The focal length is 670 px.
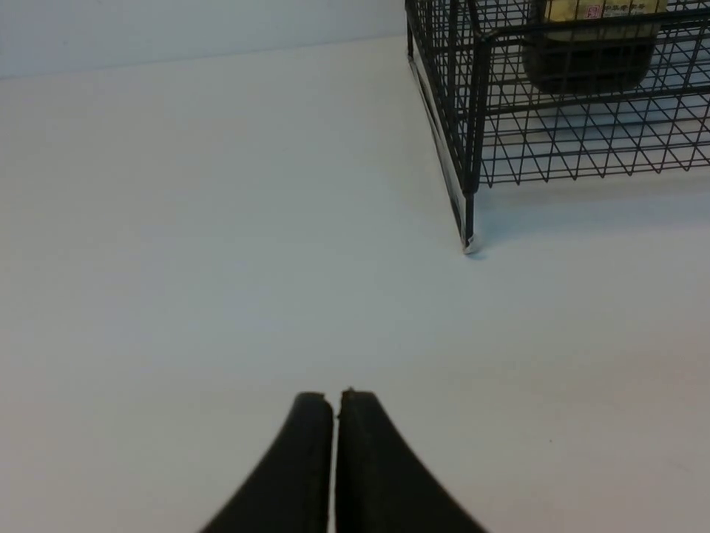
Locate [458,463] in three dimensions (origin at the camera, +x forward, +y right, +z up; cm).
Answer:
(26.4, 4.1, -7.7)

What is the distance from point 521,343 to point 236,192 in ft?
0.654

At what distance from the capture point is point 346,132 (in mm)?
454

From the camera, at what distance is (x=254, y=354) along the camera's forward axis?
12.30 inches

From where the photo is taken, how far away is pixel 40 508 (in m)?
0.259

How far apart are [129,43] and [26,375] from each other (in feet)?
1.081

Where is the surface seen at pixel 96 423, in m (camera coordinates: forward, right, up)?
(0.289, -0.114, -0.069)

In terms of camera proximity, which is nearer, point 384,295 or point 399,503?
point 399,503

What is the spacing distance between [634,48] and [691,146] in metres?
0.068

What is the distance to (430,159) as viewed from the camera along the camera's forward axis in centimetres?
42.4

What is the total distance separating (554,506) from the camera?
0.816 ft

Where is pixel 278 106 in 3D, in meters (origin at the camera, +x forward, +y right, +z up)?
(0.490, -0.056, 0.117)

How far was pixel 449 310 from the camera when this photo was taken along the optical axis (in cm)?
32.5

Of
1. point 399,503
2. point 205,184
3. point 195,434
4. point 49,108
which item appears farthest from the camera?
point 49,108

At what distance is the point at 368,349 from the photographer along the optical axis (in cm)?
31.1

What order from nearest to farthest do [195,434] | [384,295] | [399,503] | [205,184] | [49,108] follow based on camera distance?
1. [399,503]
2. [195,434]
3. [384,295]
4. [205,184]
5. [49,108]

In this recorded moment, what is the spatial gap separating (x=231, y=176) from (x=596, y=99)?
0.714 ft

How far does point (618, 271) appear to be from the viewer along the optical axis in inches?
13.33

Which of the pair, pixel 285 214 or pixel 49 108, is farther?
pixel 49 108

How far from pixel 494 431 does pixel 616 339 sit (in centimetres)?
7.7

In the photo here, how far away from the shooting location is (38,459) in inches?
10.88

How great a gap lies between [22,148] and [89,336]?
0.705ft

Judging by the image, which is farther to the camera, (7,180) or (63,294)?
(7,180)
